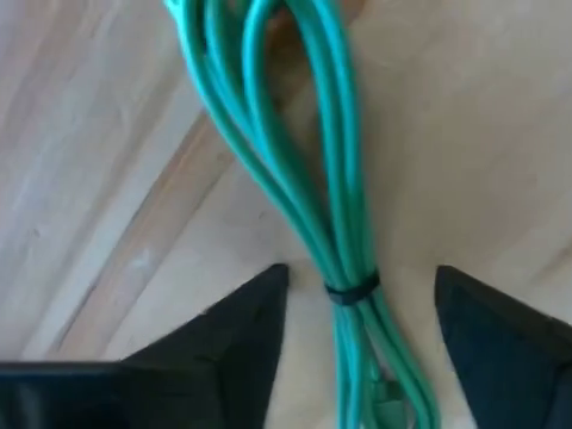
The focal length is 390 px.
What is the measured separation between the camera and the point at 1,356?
118 mm

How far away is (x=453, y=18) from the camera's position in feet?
0.25

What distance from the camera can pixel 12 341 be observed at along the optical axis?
0.378ft

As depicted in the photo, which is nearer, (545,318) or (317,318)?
(545,318)

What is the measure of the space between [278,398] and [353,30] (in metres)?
0.11

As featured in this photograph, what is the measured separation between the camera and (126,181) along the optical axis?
93mm

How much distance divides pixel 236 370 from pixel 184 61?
5.9 cm

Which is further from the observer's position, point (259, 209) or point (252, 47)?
point (259, 209)

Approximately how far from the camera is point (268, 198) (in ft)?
0.30

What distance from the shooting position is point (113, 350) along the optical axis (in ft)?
0.39

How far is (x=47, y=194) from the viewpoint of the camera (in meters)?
0.09

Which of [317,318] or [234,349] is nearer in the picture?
[234,349]

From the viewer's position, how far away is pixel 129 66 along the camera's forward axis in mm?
80

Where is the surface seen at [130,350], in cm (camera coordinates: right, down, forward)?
(-4.5, 4.0, 11.7)

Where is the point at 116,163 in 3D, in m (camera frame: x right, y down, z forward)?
(-0.038, -0.011, 0.091)

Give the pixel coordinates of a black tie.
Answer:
[352,290]

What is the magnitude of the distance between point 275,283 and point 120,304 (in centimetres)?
4.7

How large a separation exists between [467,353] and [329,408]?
6.7 cm
